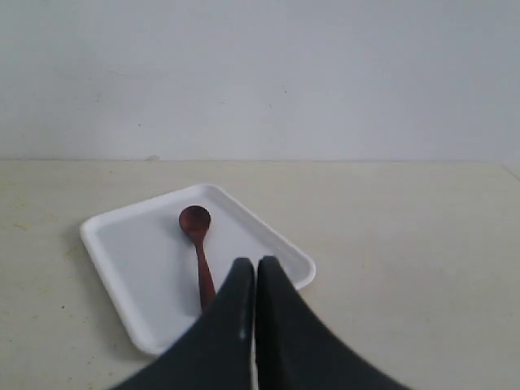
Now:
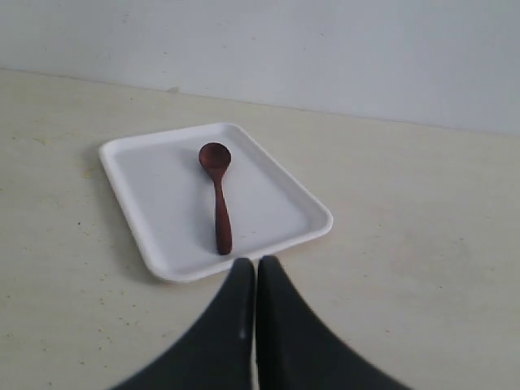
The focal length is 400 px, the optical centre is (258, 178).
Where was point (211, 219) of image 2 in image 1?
[194, 284]
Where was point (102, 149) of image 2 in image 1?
[82, 227]
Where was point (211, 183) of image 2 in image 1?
[193, 247]
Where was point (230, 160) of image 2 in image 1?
[210, 221]
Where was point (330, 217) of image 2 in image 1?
[312, 264]
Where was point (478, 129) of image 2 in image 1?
[446, 159]
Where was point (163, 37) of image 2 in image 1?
[136, 111]
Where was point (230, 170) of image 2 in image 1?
[211, 231]
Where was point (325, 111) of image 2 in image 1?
[298, 160]
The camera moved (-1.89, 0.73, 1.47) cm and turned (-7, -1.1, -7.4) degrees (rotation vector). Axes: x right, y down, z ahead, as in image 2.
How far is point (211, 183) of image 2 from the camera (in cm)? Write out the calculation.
Match in image 1: (193, 247)
Lens distortion: small
With the camera's turn undone = (193, 247) rotated by (7, 1.1, 7.4) degrees = (197, 189)
Parallax in x = 197 - 211 = -14 px
Pixels from centre = 197 - 258 = -61 px
Depth = (focal length * move right - pixels from centre * move ahead) / parallax = (400 * (-1.89) - (-61) * 1.47) / (-14) = (-756 - (-89.67)) / (-14) = -666.33 / (-14) = 47.6 cm
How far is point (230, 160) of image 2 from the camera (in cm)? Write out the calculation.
Match in image 1: (210, 221)
Lens distortion: small
With the camera's turn undone = (210, 221) rotated by (7, 1.1, 7.4) degrees = (216, 166)
Parallax in x = 216 - 230 = -14 px
Pixels from centre = 216 - 258 = -42 px
Depth = (focal length * move right - pixels from centre * move ahead) / parallax = (400 * (-1.89) - (-42) * 1.47) / (-14) = (-756 - (-61.74)) / (-14) = -694.26 / (-14) = 49.6 cm
